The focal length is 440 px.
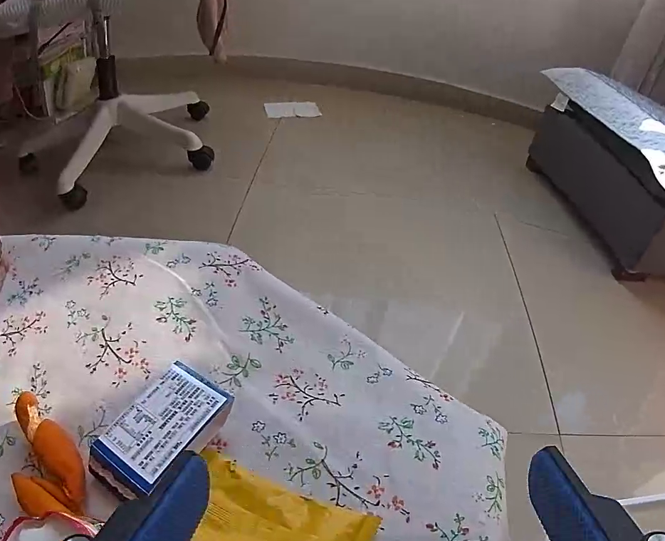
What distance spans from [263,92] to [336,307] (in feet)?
3.357

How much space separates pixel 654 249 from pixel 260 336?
946mm

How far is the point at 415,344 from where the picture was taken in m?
0.702

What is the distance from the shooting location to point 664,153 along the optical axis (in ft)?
2.355

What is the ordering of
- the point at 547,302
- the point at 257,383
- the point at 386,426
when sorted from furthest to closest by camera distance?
the point at 547,302
the point at 257,383
the point at 386,426

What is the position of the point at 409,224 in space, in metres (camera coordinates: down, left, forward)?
(-0.103, -0.166, 0.947)

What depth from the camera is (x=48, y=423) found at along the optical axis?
0.249m

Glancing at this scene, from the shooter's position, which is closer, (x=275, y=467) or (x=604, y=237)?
(x=275, y=467)

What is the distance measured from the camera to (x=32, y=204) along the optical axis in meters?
0.876

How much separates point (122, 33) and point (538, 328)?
70.31 inches

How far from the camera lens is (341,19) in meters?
1.421

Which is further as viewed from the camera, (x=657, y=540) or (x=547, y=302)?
(x=547, y=302)

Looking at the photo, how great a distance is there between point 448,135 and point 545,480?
1.406 metres

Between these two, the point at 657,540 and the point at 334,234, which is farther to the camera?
the point at 334,234

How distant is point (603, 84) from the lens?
3.153 ft

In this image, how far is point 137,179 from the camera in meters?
0.975

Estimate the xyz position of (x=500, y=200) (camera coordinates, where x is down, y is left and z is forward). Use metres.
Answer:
(-0.195, -0.436, 1.093)

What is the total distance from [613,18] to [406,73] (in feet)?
2.824

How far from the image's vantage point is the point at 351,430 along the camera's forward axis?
0.966 ft

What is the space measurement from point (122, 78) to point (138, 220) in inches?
41.28

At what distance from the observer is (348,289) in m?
0.777

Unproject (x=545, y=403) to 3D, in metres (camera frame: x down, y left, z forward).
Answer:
(0.211, -0.349, 0.636)

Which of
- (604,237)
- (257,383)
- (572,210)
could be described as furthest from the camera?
(572,210)
